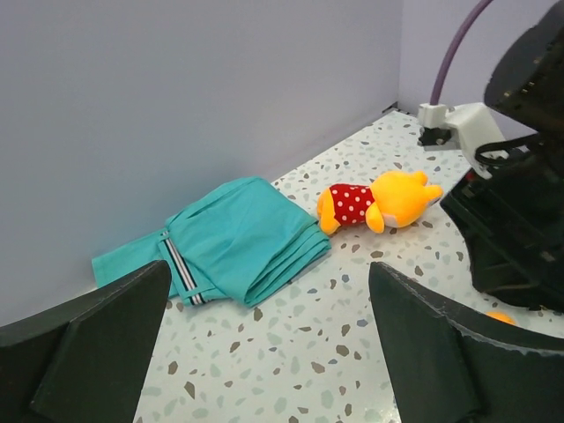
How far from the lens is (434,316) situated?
0.088 m

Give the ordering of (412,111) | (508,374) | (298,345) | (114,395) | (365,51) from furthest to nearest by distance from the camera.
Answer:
(412,111) → (365,51) → (298,345) → (114,395) → (508,374)

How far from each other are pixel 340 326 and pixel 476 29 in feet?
2.185

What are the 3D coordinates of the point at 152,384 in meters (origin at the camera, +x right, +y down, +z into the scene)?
(-0.187, 0.235, 0.469)

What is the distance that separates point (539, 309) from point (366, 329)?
0.231 metres

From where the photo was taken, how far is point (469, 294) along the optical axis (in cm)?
49.2

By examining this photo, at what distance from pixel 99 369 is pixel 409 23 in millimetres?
945

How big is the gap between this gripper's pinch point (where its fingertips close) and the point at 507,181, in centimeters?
23.2

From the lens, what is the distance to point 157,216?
26.24 inches

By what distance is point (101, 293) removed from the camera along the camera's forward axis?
0.103 m

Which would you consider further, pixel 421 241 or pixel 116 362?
pixel 421 241

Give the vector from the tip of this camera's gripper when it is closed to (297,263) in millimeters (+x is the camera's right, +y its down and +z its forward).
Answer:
(24, 56, 407)

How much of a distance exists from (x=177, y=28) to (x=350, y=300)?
49.8 centimetres

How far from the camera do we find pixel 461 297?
19.38 inches

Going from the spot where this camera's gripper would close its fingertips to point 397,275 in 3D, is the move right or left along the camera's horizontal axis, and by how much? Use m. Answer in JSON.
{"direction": "right", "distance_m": 0.048}

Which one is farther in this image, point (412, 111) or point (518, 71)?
point (412, 111)

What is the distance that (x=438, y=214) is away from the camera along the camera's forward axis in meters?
0.616

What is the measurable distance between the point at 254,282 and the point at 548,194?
381mm

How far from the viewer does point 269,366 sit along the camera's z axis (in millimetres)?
463

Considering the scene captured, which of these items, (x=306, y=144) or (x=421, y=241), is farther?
(x=306, y=144)

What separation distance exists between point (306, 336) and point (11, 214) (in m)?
0.479

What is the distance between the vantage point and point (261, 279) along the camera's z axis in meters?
0.539

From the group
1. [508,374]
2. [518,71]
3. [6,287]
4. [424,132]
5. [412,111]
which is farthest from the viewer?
[412,111]

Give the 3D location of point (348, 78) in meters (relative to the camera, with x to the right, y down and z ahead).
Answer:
(0.143, -0.318, 0.804)

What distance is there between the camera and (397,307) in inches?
4.46

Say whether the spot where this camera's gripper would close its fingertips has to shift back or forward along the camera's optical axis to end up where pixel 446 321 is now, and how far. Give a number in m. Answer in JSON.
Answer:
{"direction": "back", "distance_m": 0.064}

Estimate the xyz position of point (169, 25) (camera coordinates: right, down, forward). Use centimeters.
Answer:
(-18.2, -29.1, 52.5)
